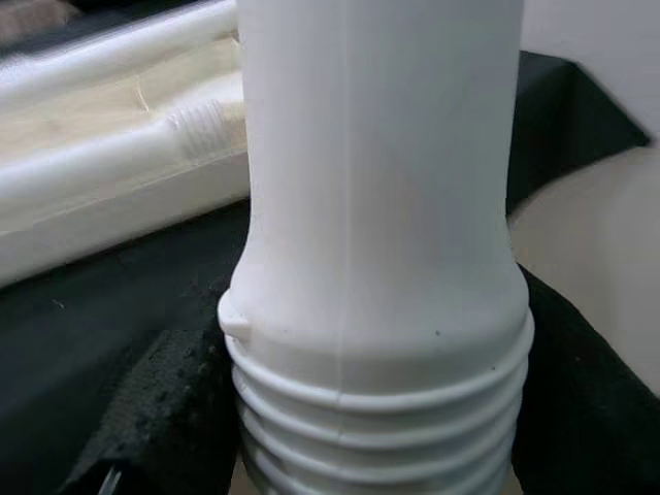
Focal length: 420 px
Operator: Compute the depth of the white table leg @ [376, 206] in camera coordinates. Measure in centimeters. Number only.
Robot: 5.6
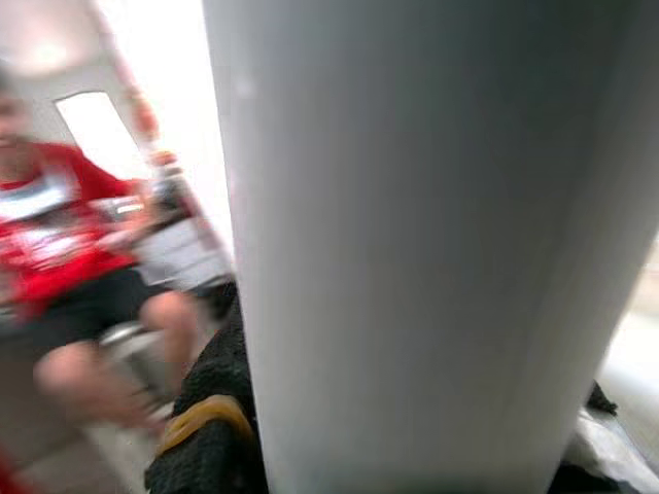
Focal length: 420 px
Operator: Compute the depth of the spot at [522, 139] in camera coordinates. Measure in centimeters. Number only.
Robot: 3.9
